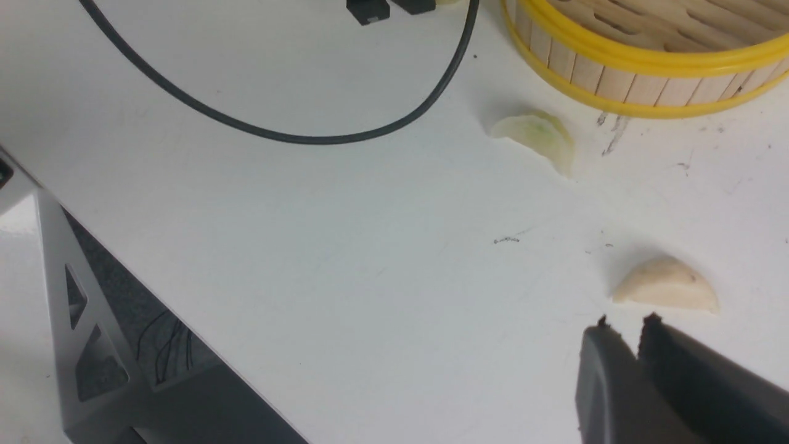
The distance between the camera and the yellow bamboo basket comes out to thirty-two centimetres.
